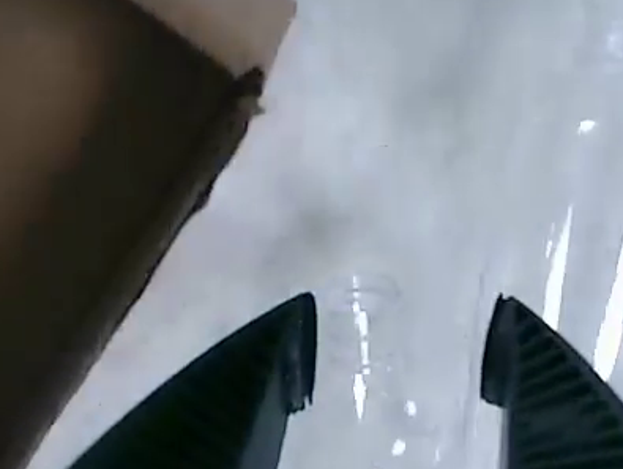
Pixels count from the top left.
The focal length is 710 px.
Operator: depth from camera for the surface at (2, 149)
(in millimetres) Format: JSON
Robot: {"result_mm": 174}
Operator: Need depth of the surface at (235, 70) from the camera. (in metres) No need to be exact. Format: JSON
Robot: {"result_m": 0.16}
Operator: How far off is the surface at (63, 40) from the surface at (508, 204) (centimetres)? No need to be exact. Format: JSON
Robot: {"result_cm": 11}
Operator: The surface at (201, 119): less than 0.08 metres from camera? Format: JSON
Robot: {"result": false}
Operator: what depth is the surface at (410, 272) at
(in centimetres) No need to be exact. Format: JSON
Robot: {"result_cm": 17}
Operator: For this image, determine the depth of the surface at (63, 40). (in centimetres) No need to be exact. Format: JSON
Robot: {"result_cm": 16}
